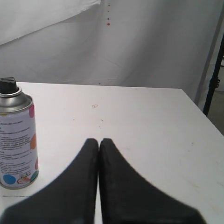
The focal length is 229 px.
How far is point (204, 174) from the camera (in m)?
0.392
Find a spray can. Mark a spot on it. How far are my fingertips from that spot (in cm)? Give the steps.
Where the fingertips would meet: at (98, 167), depth ~ 12.0 cm
Spray can: at (13, 137), depth ~ 30.3 cm
Ahead = object depth - fingertip depth = 30.3 - 12.0 = 18.3 cm
Right of the fingertips ~ -10.9 cm
Down from the fingertips ~ 1.2 cm
Total distance = sqrt(ahead**2 + right**2 + down**2) = sqrt(18.3**2 + (-10.9)**2 + 1.2**2) = 21.3 cm
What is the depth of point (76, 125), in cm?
50.5
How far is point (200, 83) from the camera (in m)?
1.055
